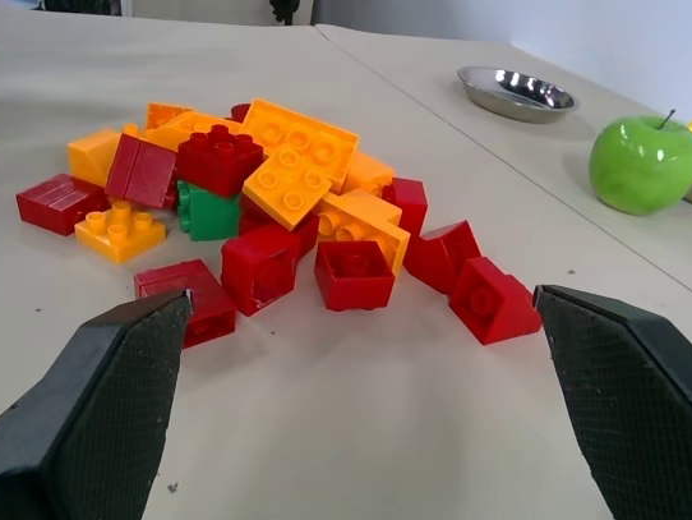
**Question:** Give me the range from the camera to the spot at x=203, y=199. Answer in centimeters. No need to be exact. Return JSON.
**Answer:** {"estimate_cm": 26}

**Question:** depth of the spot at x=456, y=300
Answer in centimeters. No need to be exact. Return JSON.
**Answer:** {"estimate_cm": 27}

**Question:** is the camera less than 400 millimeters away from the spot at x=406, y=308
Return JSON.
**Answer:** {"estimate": true}

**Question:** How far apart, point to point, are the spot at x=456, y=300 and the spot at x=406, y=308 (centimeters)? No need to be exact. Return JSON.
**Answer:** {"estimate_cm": 3}

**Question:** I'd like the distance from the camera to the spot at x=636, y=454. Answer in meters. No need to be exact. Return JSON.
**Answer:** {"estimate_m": 0.07}

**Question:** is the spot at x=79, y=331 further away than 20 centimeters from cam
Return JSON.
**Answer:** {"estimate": false}

